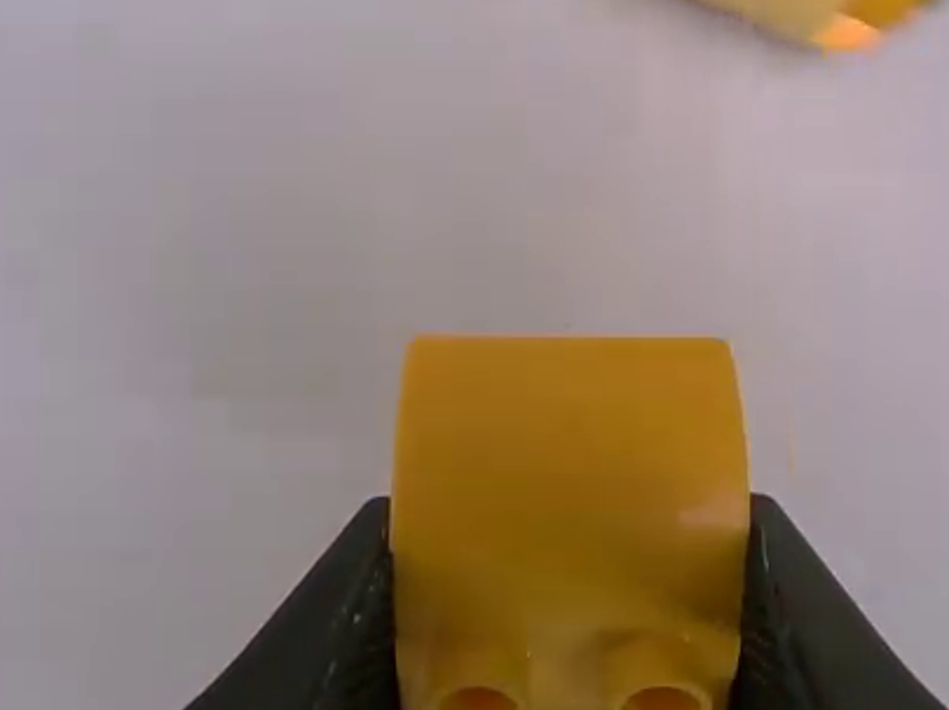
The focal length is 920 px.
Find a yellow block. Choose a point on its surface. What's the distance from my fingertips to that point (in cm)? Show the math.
Where the fingertips would meet: pixel (552, 551), depth ≈ 9.5 cm
Yellow block: pixel (570, 490), depth ≈ 8.1 cm
Forward = object depth - fingertip depth = 8.1 - 9.5 = -1.4 cm
Right of the fingertips ≈ 0.2 cm
Down from the fingertips ≈ -1.0 cm
Distance = √(forward² + right² + down²) = √((-1.4)² + 0.2² + (-1.0)²) = 1.7 cm
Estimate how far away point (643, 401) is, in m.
0.086
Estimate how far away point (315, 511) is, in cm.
17.1
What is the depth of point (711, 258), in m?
0.160
